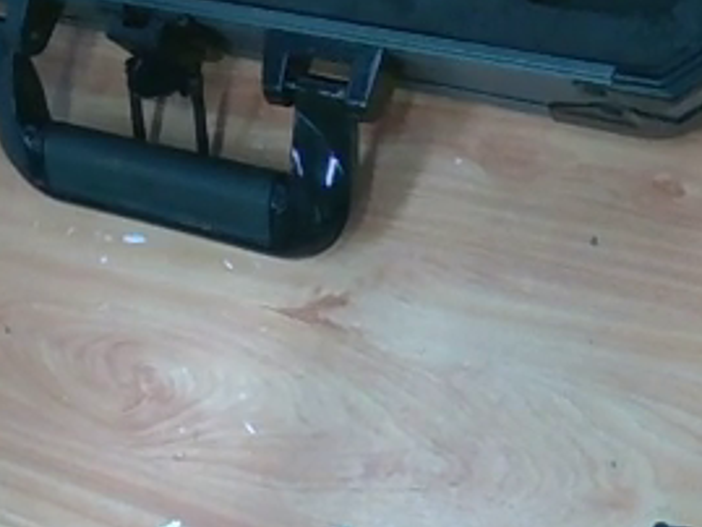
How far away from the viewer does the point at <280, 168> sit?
Roughly 14.5 inches.
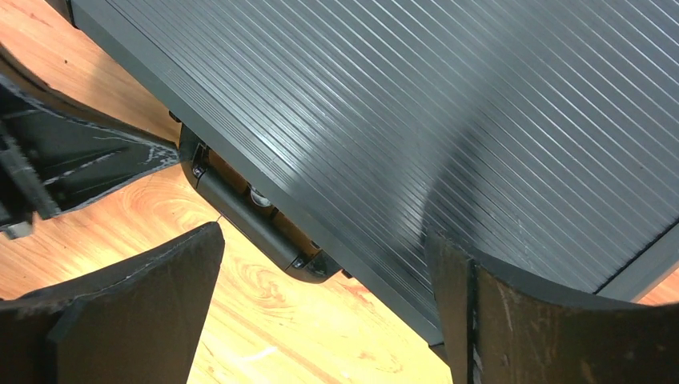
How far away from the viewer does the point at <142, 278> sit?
Roughly 3.5 inches.
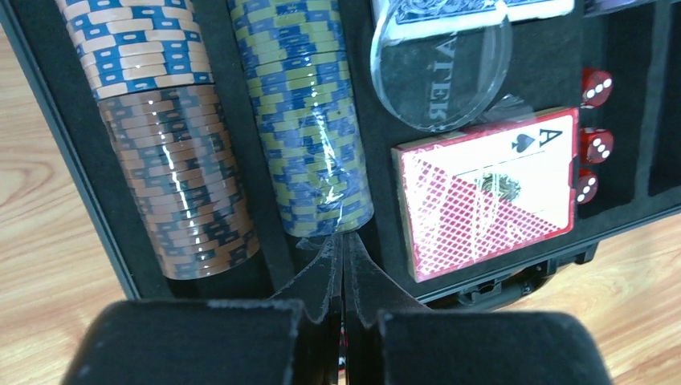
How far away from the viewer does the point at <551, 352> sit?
Roughly 1.3 inches.
